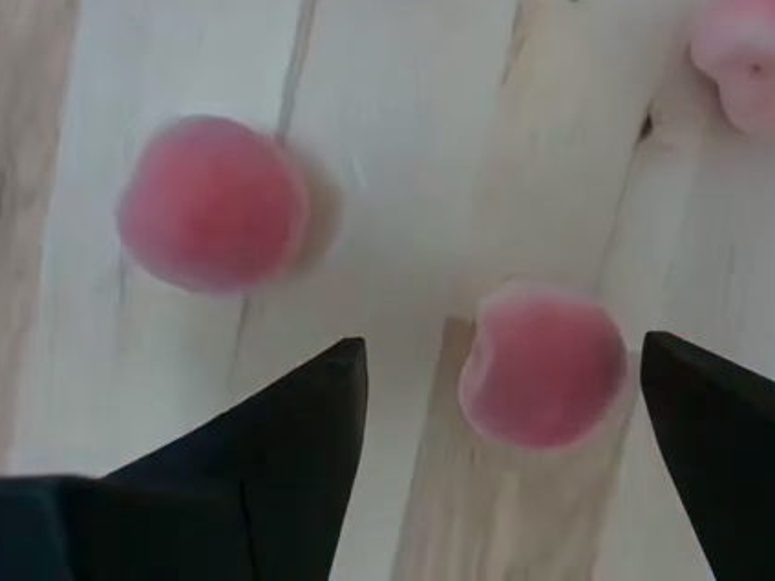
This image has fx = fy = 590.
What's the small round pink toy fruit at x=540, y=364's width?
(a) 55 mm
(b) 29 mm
b

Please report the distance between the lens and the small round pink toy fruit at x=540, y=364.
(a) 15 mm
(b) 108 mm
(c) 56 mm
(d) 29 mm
b

